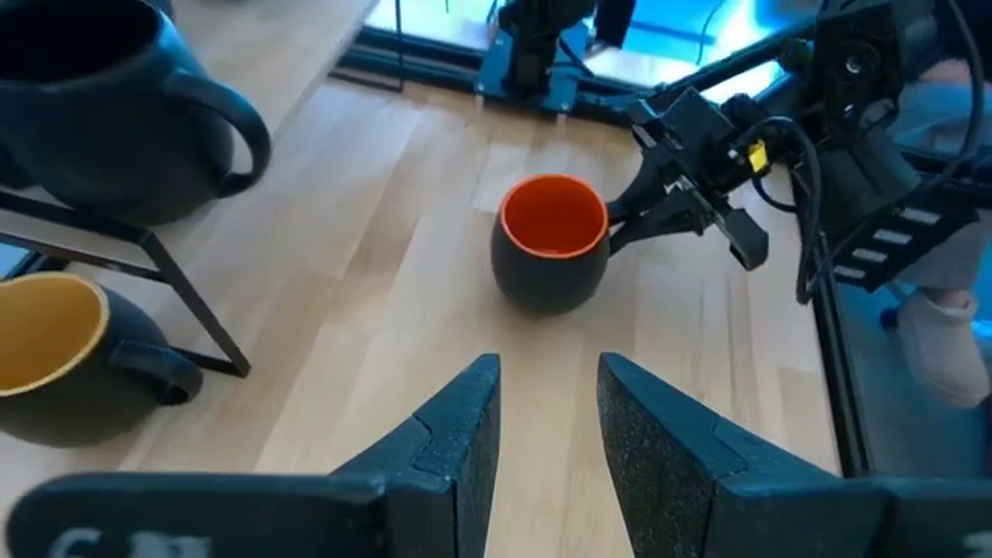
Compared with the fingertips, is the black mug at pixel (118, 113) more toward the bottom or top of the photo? top
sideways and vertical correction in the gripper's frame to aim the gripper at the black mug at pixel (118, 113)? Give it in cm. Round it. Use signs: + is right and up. (-19, 5)
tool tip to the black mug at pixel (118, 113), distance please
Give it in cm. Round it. 25
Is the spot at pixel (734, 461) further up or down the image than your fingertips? down
